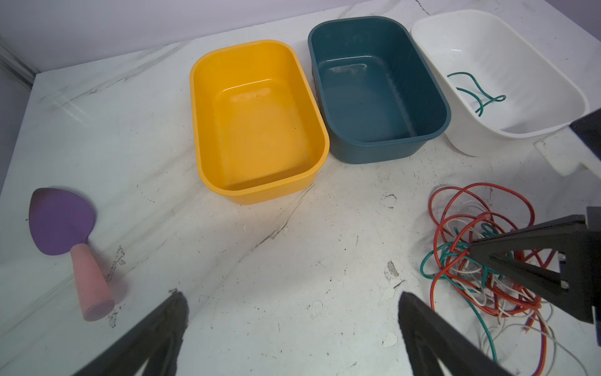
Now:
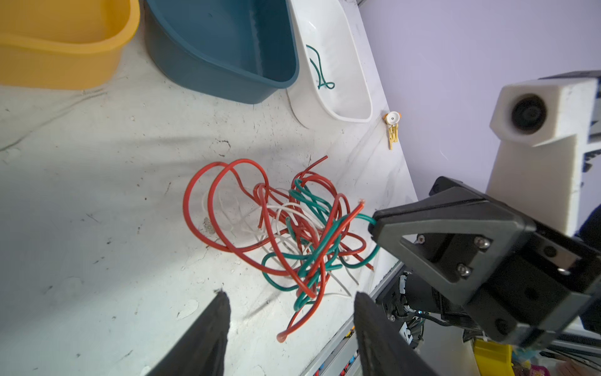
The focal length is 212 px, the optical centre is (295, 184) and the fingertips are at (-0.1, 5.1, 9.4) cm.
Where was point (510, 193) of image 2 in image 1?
out of view
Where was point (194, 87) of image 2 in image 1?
[360, 162]
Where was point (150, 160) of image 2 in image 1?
[343, 222]
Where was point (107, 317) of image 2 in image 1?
[338, 332]
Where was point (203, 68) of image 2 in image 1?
[367, 151]
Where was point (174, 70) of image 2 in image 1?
[346, 156]
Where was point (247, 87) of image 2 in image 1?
[401, 148]
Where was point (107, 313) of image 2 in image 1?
[337, 329]
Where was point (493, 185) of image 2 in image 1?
out of view
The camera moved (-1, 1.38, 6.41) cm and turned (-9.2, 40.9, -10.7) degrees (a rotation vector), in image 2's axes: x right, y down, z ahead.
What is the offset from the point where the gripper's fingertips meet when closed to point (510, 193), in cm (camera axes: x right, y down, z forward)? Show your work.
In image 1: out of view, so can't triangulate
Depth ≈ 14.4 cm
Right of the camera = (x - centre x) · depth / focal length = (510 - 295) · 14.4 / 212 = 14.6 cm
Down from the camera = (y - centre y) · depth / focal length = (193 - 184) · 14.4 / 212 = 0.6 cm
Offset = (right, down, depth) - fingertips = (14.6, 0.6, 14.4) - (-0.1, 5.1, 9.4) = (14.7, -4.5, 5.0) cm
Would the fingertips close on that exact spot? no
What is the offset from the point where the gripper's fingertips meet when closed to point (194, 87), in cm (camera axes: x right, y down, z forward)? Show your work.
In image 1: (360, 162)
Lens distortion: small, but non-square pixels can throw off triangulation
Depth ≈ 22.5 cm
Right of the camera ≈ -10.7 cm
Down from the camera ≈ -9.7 cm
Offset = (right, down, depth) - fingertips = (-10.7, -9.7, 22.5) - (-0.1, 5.1, 9.4) = (-10.6, -14.8, 13.1) cm
Would the fingertips close on that exact spot? no
